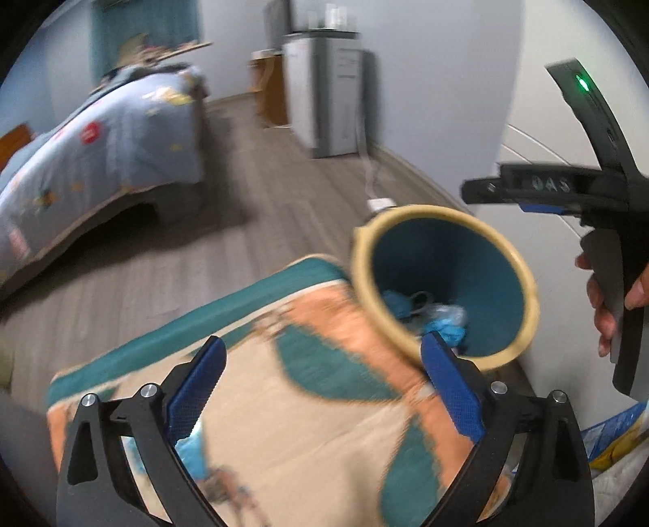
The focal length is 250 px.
Could you estimate how far the patterned rug located at [283, 405] is from the camera (cm)? 20.5 cm
Locate a blue scrap and estimate the distance from the camera (cm). [192, 452], 16.2 cm
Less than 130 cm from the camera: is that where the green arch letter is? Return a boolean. I can't answer that: there isn't a green arch letter in the photo.
